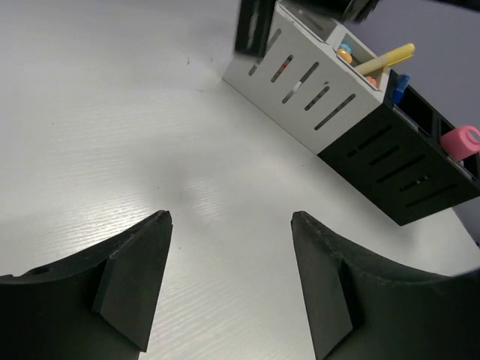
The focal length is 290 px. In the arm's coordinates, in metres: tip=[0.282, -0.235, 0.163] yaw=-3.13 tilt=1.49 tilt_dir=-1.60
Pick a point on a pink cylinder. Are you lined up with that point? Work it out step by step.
Pink cylinder: pixel (460, 142)
Spot straight below the gripper: (158, 287)
Error right in the picture: about 0.342 m
Error up in the picture: about 0.194 m
Picture right, in the arm's axes = (cos(yaw), sin(yaw)) = (cos(-3.13), sin(-3.13)) = (-1.000, -0.012)
Picture up, in the arm's axes = (-sin(yaw), cos(yaw)) = (0.012, -1.000)
Move = error right * picture right + error up * picture up = 0.342 * (-1.000, -0.012) + 0.194 * (0.012, -1.000) = (-0.340, -0.198) m
New position = tip + move = (0.282, -0.235) + (-0.340, -0.198) = (-0.058, -0.433) m
Length of the move = sqrt((-0.340)^2 + (-0.198)^2) = 0.393 m
Lined up (within 0.02 m)? 0.393 >= 0.02, so no
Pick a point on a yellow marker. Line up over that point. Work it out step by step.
Yellow marker: pixel (400, 54)
Spot straight below the gripper: (158, 287)
Error right in the picture: about 0.240 m
Error up in the picture: about 0.294 m
Picture right, in the arm's axes = (cos(yaw), sin(yaw)) = (cos(-3.13), sin(-3.13)) = (-1.000, -0.012)
Picture up, in the arm's axes = (-sin(yaw), cos(yaw)) = (0.012, -1.000)
Move = error right * picture right + error up * picture up = 0.240 * (-1.000, -0.012) + 0.294 * (0.012, -1.000) = (-0.236, -0.297) m
New position = tip + move = (0.282, -0.235) + (-0.236, -0.297) = (0.046, -0.532) m
Length of the move = sqrt((-0.236)^2 + (-0.297)^2) = 0.379 m
Lined up before the move (within 0.02 m)? 0.379 >= 0.02, so no
